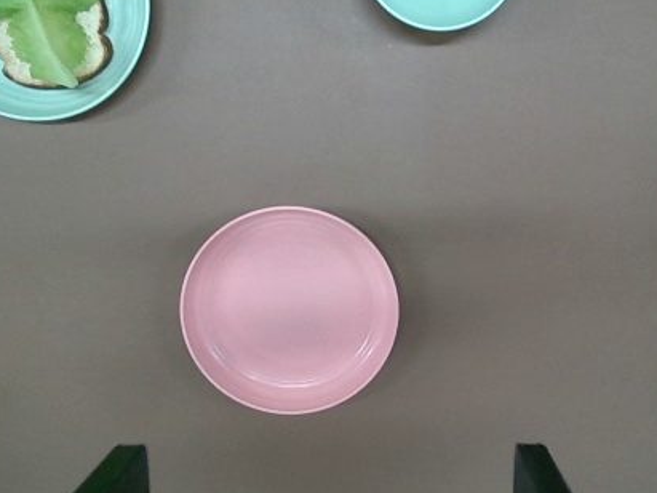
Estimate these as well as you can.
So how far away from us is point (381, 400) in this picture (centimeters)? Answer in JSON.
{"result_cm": 61.4}
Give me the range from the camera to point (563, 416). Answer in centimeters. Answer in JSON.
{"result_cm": 61.2}
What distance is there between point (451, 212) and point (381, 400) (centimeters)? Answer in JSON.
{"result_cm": 19.9}
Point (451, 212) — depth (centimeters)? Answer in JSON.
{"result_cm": 57.2}
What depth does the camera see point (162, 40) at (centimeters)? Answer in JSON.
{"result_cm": 54.5}
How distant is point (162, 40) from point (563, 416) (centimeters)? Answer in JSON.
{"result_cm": 52.3}
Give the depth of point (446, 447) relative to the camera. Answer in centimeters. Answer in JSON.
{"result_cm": 62.3}
